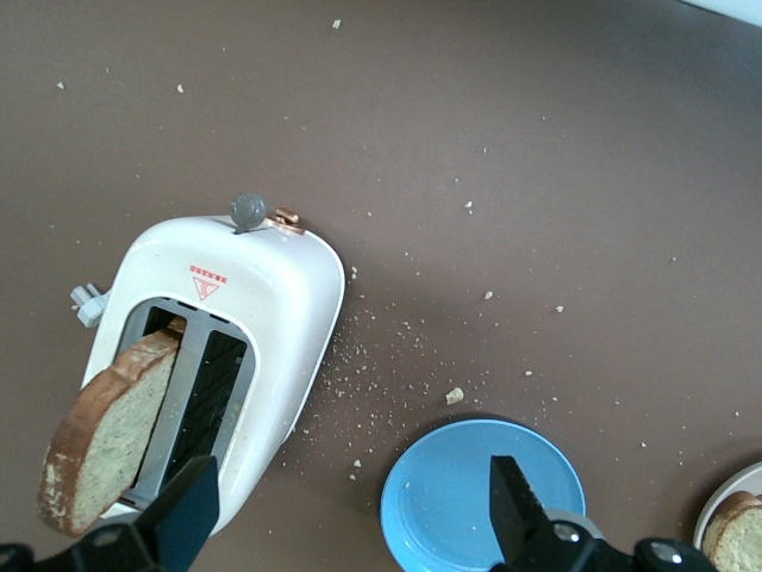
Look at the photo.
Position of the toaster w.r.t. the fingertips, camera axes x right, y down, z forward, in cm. [-7.0, -6.7, 11.9]
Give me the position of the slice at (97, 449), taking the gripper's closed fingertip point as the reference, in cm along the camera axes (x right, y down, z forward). [-14.3, 2.2, 7.8]
